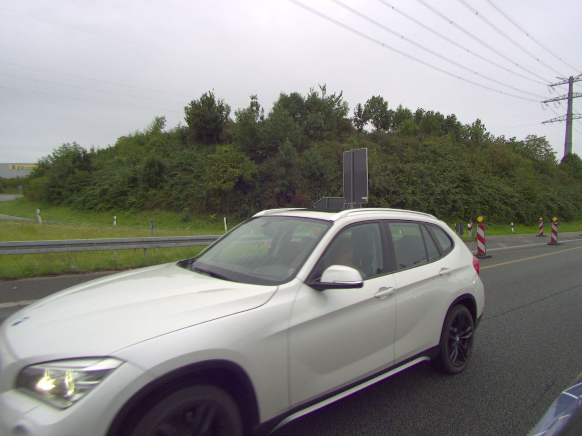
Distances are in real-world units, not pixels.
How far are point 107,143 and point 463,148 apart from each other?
5437 cm

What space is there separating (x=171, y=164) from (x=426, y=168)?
91.0 ft

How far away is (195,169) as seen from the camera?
38.1m

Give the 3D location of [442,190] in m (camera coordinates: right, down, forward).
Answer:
(15.48, -2.66, 37.26)

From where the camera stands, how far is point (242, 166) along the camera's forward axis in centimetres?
3367

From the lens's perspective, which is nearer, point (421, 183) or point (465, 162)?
point (421, 183)

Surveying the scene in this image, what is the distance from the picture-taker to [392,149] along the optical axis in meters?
45.0

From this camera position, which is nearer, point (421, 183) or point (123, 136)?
point (421, 183)

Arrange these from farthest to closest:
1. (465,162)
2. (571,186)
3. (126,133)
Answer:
1. (571,186)
2. (126,133)
3. (465,162)

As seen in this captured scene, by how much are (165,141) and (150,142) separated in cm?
185

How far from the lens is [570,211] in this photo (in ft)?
169

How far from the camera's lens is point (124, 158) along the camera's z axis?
43.5 metres

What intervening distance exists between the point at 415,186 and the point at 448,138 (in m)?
17.6

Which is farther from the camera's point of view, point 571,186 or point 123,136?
point 571,186

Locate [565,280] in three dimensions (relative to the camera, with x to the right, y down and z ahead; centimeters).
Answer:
(633, 140, 850)

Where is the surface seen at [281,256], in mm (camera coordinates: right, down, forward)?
(-109, 410, 4018)

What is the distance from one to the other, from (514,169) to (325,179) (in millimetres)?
33813

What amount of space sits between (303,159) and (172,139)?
1923cm

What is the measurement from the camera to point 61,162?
4223 cm

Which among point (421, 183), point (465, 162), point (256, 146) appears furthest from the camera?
point (465, 162)

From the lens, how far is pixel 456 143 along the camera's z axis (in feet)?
174

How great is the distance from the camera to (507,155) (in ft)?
175

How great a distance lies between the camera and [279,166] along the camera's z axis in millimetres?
34799
